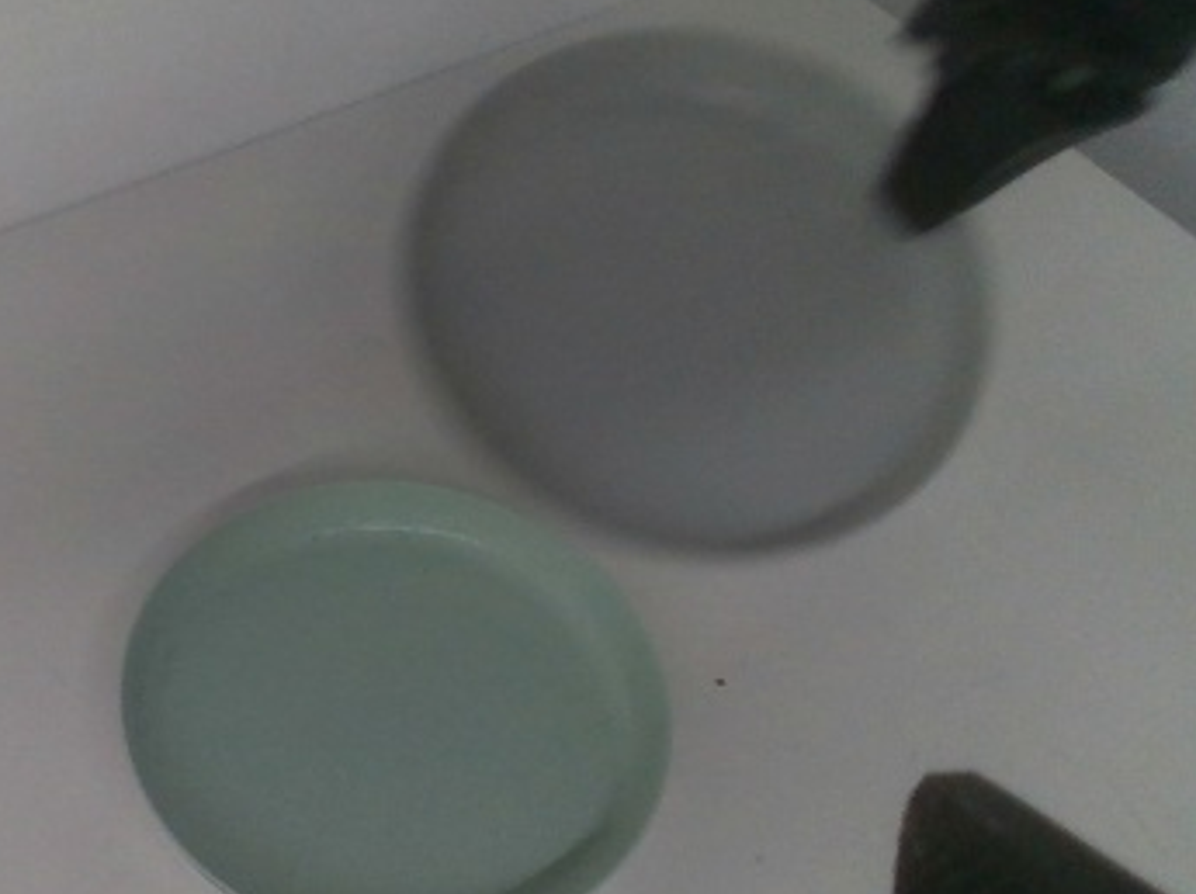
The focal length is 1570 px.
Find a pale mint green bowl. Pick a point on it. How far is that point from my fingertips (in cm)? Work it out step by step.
Where the fingertips would meet: at (433, 883), depth ≈ 11.9 cm
Pale mint green bowl: at (393, 701), depth ≈ 54.0 cm
Ahead = object depth − fingertip depth = 54.0 − 11.9 = 42.1 cm
Right of the fingertips ≈ -0.1 cm
Down from the fingertips ≈ 3.9 cm
Total distance = √(ahead² + right² + down²) = √(42.1² + (-0.1)² + 3.9²) = 42.3 cm
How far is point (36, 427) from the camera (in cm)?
61.8
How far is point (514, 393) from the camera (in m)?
0.643
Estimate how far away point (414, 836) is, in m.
0.507
